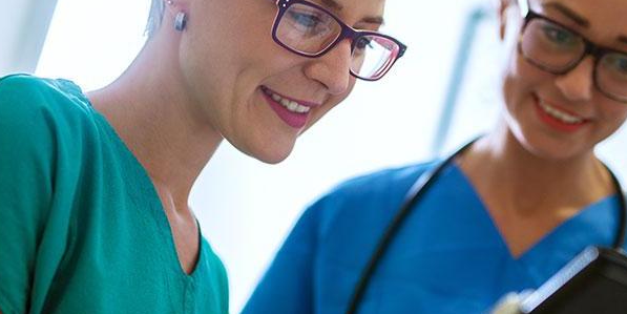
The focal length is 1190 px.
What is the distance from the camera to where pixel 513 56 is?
4.92 feet

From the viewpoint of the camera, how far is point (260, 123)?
1.03 meters

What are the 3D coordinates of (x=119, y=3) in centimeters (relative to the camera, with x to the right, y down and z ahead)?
(-29, -23, 180)

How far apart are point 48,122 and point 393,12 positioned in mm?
1731

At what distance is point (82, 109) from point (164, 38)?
0.12m

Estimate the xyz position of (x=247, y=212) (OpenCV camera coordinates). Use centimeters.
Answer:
(-13, 11, 239)

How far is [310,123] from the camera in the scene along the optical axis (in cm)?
109

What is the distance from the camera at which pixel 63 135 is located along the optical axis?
0.91 metres

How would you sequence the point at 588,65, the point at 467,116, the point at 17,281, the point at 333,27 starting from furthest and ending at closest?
the point at 467,116 > the point at 588,65 > the point at 333,27 > the point at 17,281

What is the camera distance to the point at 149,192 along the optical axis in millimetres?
1042

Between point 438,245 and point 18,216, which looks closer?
point 18,216

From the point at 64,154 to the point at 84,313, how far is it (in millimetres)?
120

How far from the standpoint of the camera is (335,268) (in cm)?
153

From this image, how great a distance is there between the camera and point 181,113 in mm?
1054

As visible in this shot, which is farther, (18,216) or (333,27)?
(333,27)

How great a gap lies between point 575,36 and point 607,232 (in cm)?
27

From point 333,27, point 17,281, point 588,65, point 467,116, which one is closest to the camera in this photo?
point 17,281

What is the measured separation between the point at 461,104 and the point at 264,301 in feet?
3.81

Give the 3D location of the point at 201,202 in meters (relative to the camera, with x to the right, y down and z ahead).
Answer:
(-0.21, 0.08, 2.21)

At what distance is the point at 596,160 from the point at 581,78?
0.23 metres

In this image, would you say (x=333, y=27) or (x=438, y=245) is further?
(x=438, y=245)

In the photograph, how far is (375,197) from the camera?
1.58m

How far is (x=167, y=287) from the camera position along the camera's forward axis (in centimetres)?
104
